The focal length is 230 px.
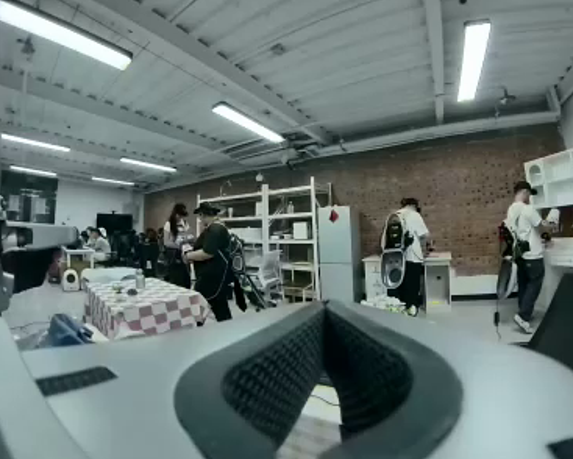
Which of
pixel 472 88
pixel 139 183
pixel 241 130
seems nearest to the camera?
pixel 472 88

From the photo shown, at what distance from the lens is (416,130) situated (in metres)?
2.855

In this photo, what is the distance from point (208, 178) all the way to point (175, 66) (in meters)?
3.893

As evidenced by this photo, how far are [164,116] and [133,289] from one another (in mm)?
2861

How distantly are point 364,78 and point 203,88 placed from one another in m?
1.950

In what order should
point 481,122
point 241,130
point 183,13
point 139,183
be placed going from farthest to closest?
1. point 139,183
2. point 241,130
3. point 481,122
4. point 183,13

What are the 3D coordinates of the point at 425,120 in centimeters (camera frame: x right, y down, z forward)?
(226.8, -175.5, 317.4)

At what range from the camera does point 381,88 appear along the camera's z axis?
95.28 inches

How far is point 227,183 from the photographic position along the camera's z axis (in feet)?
17.140

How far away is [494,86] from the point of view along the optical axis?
1959 millimetres

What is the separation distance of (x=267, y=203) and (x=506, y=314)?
3.949 meters

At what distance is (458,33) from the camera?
1320mm

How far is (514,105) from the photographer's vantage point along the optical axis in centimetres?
225.1

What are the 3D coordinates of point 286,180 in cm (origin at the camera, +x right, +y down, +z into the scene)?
(-1.4, -98.8, 471.9)

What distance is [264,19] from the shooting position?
149.7 cm

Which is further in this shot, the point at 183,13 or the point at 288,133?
the point at 288,133

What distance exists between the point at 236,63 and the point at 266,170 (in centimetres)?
296.9

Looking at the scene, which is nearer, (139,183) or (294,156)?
(294,156)

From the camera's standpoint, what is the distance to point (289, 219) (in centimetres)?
458.6

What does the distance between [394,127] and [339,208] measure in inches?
70.56

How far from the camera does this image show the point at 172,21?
1468mm

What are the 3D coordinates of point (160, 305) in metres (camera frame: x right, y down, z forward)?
(-0.821, 0.502, 1.487)

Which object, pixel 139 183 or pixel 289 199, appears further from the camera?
pixel 139 183
